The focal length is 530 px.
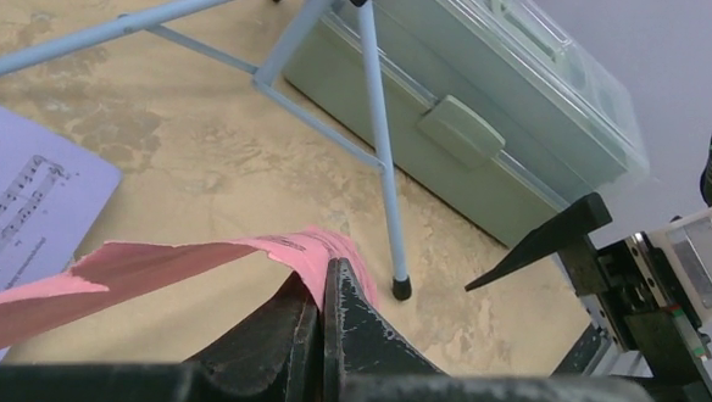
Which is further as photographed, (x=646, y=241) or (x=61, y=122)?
(x=61, y=122)

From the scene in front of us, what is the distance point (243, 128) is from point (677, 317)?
42.0 centimetres

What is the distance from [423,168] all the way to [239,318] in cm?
31.4

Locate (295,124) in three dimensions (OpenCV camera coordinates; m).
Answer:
(-0.070, -0.089, 0.606)

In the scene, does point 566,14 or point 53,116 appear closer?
point 53,116

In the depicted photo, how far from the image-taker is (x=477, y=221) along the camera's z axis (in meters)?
0.704

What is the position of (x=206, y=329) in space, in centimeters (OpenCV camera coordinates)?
(-11.9, 10.2, 42.3)

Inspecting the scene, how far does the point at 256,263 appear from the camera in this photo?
481 millimetres

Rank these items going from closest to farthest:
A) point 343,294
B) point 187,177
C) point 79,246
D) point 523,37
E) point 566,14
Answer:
point 343,294
point 79,246
point 187,177
point 523,37
point 566,14

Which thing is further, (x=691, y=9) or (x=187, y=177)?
(x=691, y=9)

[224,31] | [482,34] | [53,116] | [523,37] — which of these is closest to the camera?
[53,116]

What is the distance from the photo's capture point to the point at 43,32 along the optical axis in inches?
18.39

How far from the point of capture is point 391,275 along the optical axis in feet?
1.884

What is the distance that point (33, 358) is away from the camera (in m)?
0.343

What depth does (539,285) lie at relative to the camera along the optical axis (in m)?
0.736

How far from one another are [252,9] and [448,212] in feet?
1.206

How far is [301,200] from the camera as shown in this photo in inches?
21.75

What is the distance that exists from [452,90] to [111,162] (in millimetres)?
355

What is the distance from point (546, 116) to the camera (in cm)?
57.9

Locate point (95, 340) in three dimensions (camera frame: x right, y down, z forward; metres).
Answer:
(-0.182, 0.097, 0.370)

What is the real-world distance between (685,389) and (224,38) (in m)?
0.549

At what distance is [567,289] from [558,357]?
5.01 inches

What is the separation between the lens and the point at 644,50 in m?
0.708
